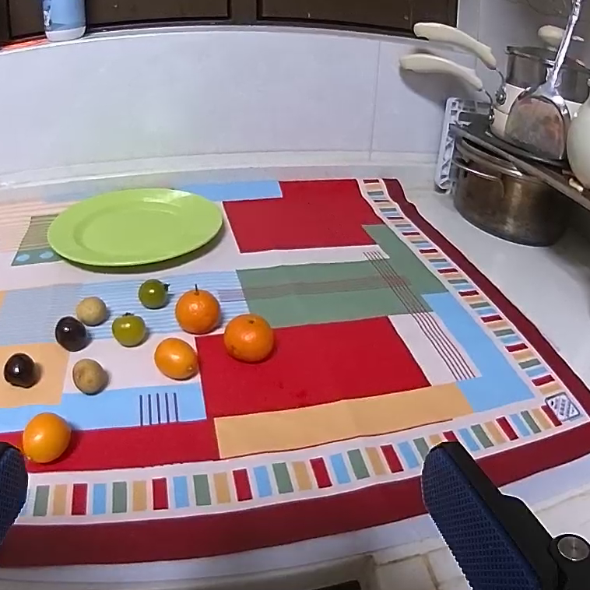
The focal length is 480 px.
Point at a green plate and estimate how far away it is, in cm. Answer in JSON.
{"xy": [133, 225], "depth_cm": 61.1}
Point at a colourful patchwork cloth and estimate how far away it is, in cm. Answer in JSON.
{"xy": [397, 348], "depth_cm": 41.0}
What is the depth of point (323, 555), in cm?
25.1
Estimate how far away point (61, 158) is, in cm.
65.3
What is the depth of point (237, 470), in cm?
30.6
